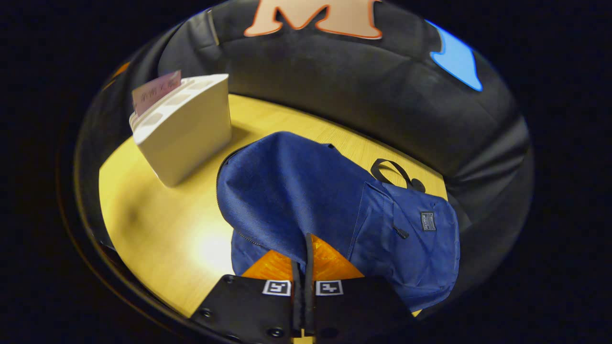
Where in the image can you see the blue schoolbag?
(306, 191)

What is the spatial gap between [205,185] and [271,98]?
39.6cm

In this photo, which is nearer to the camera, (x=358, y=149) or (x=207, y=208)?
(x=207, y=208)

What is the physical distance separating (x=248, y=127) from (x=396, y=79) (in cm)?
41.7

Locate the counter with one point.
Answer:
(158, 224)

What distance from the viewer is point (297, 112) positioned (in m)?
0.48

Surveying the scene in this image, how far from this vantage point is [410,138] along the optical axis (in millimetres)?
360

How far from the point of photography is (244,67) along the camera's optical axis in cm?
35.6

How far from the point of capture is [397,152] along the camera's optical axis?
410 millimetres

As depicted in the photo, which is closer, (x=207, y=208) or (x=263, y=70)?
(x=207, y=208)

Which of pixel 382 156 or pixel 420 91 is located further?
pixel 382 156

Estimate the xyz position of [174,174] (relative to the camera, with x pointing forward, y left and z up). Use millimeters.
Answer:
(217, 256, 4)

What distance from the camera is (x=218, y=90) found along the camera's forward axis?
0.22 m

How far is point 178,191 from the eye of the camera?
22.3cm

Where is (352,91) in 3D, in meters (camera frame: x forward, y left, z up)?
(0.329, -0.121, 0.249)

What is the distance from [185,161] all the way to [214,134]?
0.304 ft

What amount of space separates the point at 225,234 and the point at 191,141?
204 mm

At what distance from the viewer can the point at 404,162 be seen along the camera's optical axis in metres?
0.38

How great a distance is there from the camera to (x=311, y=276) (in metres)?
0.07
